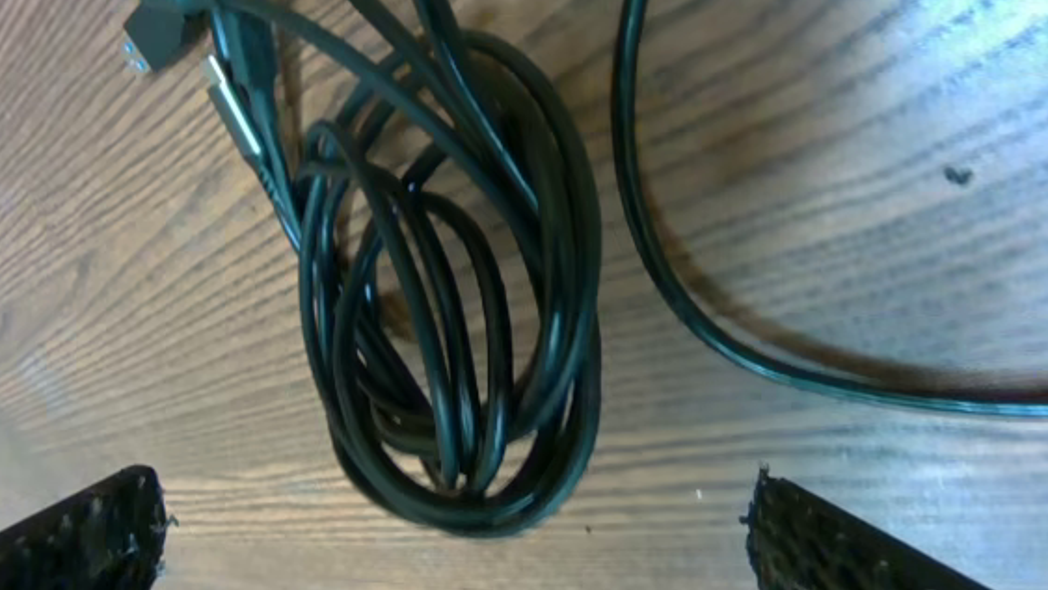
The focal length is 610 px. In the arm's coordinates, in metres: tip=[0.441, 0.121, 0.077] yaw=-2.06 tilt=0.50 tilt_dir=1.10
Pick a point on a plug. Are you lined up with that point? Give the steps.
Plug: at (162, 30)
Where the gripper would land: (520, 421)
Error right in the picture ≈ -0.141 m
Error up in the picture ≈ 0.060 m
Picture right, in the arm's axes = (cos(yaw), sin(yaw)) = (cos(-2.06), sin(-2.06)) = (-0.470, -0.883)
Picture up, in the arm's axes = (-sin(yaw), cos(yaw)) = (0.883, -0.470)
Move = error right · picture right + error up · picture up = -0.141 · (-0.470, -0.883) + 0.060 · (0.883, -0.470) = (0.119, 0.096) m
Goal = tip + move = (0.441, 0.121) + (0.119, 0.096) = (0.560, 0.217) m
Distance to move = √(0.119² + 0.096²) = 0.153 m
Lined up (within 0.02 m)? 0.153 ≥ 0.02, so no
